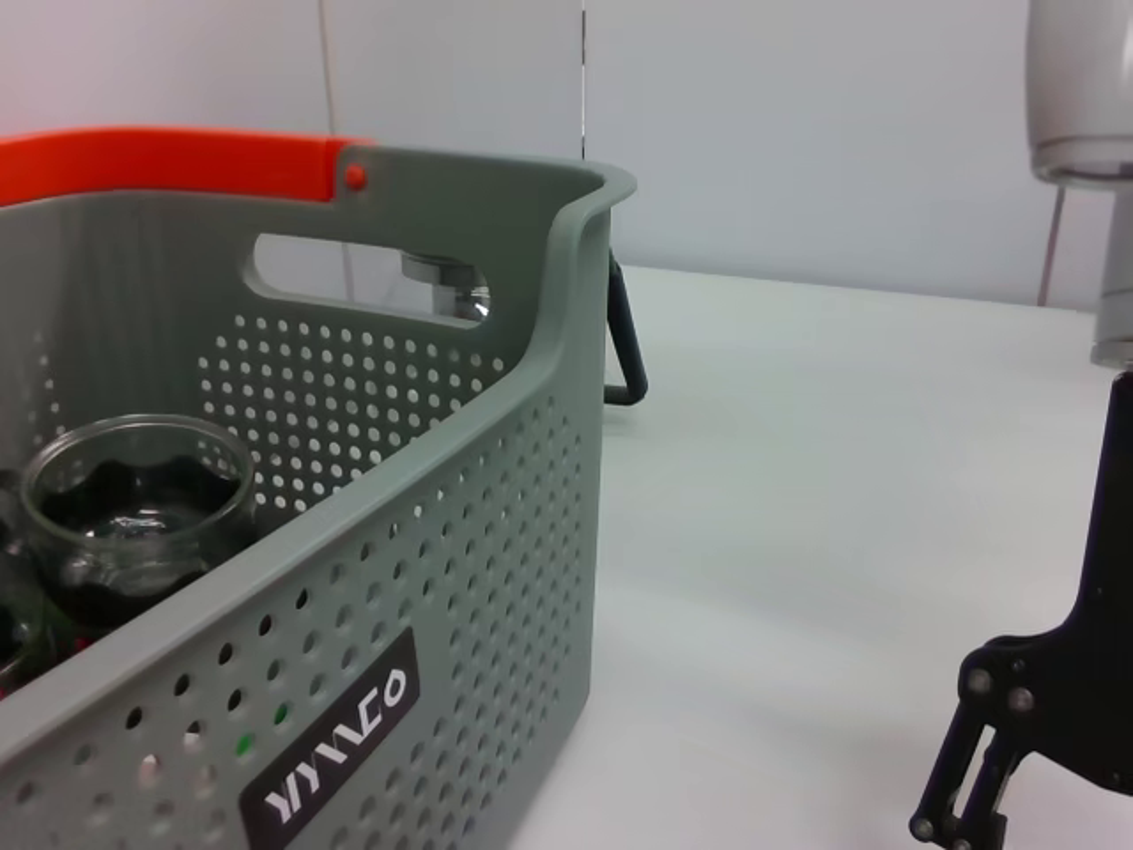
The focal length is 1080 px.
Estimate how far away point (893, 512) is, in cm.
53.5
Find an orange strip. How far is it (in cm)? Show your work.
Location: (103, 158)
Edge pixels: (175, 131), (176, 191)
Apparent span = √((176 − 175)² + (191 − 131)²) = 60 px
Actual span ≈ 2.3 cm
Distance = focal length × actual span ÷ apparent span = 1080 × 2.3 ÷ 60 = 41.4 cm
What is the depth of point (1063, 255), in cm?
83.4
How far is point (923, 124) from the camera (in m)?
0.84
